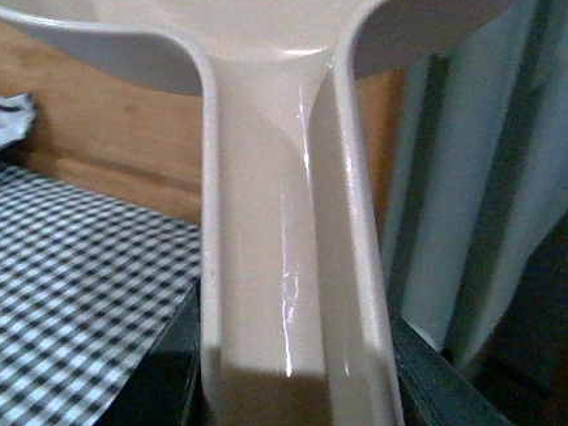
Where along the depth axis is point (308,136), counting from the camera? Somewhere near 11.3 centimetres.
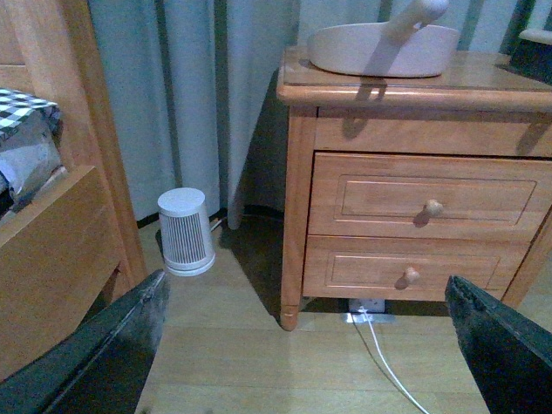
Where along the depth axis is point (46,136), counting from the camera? Somewhere near 42.3 centimetres.
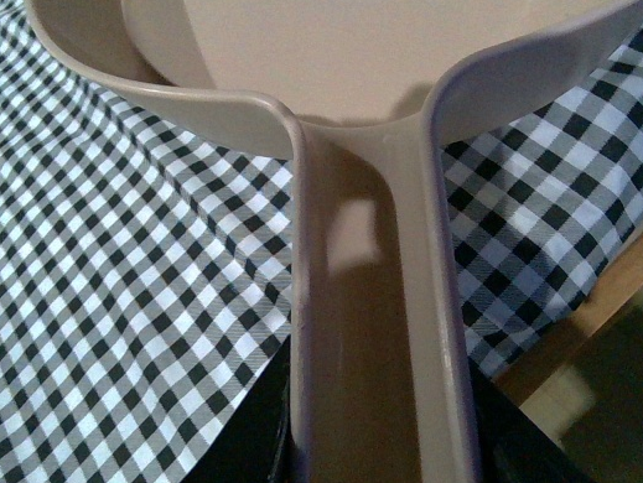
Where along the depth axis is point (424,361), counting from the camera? Somewhere near 8.2 centimetres.
